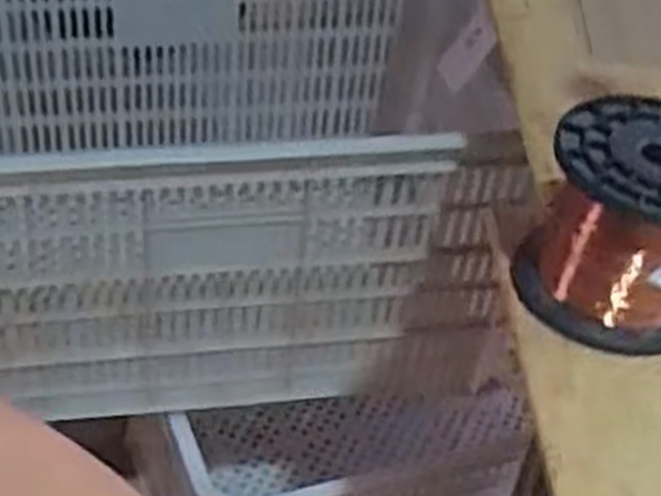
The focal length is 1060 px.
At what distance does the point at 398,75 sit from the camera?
1295 millimetres

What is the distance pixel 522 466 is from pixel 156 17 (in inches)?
23.46

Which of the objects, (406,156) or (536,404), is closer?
(536,404)

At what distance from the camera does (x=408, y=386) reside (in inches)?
42.62

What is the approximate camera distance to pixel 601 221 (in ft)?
1.717

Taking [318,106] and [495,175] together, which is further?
[318,106]

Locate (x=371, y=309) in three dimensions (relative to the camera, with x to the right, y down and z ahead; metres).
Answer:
(0.037, 0.056, 0.975)

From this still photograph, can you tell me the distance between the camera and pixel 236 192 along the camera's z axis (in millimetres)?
837

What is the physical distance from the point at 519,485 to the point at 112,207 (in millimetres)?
526

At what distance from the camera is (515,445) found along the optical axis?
41.42 inches

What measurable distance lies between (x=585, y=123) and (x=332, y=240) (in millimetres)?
381

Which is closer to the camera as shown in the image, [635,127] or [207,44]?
[635,127]

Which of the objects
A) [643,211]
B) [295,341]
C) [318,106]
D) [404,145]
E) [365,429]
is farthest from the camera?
[365,429]

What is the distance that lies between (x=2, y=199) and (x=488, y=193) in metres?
0.398

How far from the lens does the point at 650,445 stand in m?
0.495

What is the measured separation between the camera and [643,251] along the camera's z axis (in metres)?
0.520

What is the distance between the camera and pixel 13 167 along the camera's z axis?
77.1cm

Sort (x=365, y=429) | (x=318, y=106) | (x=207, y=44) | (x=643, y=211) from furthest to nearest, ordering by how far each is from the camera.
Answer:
(x=365, y=429) > (x=318, y=106) > (x=207, y=44) > (x=643, y=211)

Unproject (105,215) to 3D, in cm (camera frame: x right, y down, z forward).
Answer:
(-17.7, -2.6, 82.8)

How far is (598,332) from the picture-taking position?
21.18 inches

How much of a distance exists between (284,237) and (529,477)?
390 mm

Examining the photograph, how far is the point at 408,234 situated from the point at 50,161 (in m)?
0.307

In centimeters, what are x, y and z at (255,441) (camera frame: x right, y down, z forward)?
(-10.1, 26.2, 142.5)
